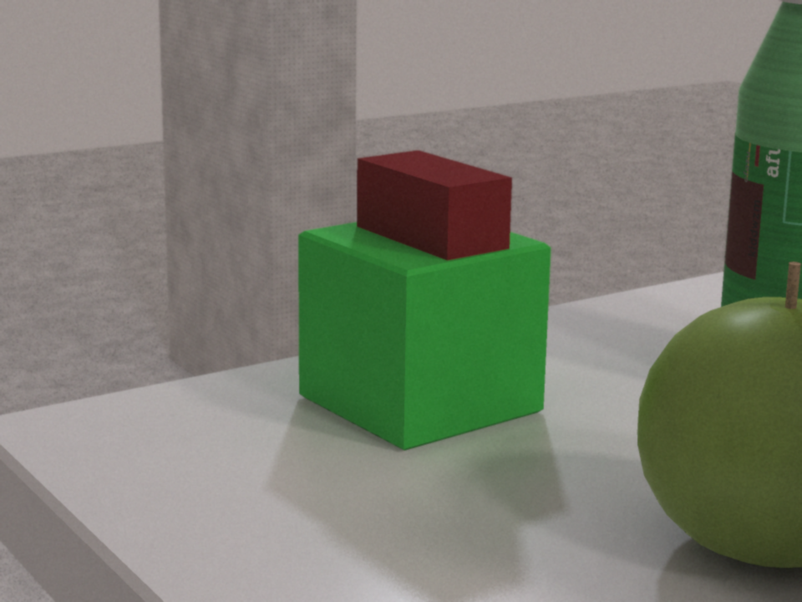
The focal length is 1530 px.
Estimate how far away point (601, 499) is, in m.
0.383
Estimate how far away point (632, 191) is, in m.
4.605
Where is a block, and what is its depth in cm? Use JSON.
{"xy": [421, 334], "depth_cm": 40.2}
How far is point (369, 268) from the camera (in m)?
0.407
